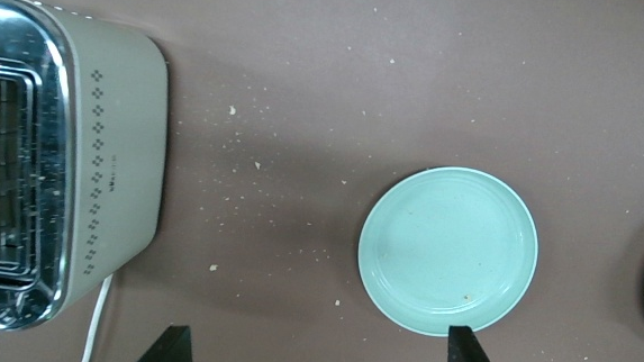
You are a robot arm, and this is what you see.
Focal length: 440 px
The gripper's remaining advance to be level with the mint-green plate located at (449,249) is 0.33 meters.
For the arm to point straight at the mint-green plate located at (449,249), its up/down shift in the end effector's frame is 0.06 meters down.
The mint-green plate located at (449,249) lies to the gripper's right.
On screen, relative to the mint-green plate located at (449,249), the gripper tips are lower.
